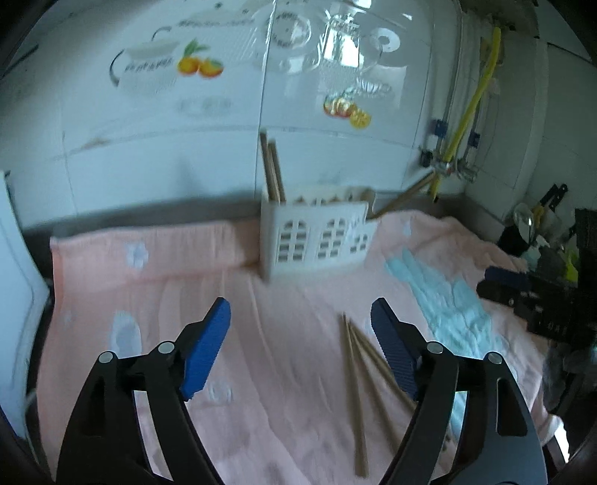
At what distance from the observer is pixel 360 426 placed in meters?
0.189

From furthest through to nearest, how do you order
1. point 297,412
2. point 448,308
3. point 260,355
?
point 448,308
point 260,355
point 297,412

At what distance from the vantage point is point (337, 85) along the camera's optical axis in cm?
30.6

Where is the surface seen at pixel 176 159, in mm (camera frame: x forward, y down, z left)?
(288, -121, 182)

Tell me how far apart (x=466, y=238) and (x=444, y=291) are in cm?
23.6

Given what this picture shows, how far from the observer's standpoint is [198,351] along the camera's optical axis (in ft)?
0.241

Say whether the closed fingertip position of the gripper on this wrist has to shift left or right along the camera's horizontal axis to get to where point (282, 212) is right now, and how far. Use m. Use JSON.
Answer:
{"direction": "left", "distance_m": 0.023}

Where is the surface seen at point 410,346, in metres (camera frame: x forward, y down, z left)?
(0.072, 0.039, -0.041)

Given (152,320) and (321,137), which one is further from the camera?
(321,137)

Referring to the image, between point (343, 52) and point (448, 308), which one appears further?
point (448, 308)

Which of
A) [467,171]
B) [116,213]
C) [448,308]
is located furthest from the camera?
[467,171]

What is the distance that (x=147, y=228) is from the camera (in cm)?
29.5

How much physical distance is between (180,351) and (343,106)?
1.279ft

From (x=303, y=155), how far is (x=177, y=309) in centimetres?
31.1

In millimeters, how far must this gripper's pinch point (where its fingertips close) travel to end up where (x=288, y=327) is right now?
189

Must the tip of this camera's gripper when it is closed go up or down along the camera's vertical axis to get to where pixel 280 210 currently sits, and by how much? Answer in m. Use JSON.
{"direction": "up", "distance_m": 0.073}

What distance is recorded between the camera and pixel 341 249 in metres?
0.366

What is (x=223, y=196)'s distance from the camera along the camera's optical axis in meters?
0.350

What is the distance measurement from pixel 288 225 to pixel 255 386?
0.207 meters

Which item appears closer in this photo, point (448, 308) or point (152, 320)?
point (152, 320)

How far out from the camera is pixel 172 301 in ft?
0.974

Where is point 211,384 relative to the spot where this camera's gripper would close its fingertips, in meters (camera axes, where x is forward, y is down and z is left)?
(0.080, 0.129, 0.102)

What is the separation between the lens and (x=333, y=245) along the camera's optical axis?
1.156 ft

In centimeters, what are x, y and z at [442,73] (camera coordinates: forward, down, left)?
(33.6, -37.7, -31.8)

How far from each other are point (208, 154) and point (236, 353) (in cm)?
27.8

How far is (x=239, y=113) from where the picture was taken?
286 mm

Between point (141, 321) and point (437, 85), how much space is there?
0.706 metres
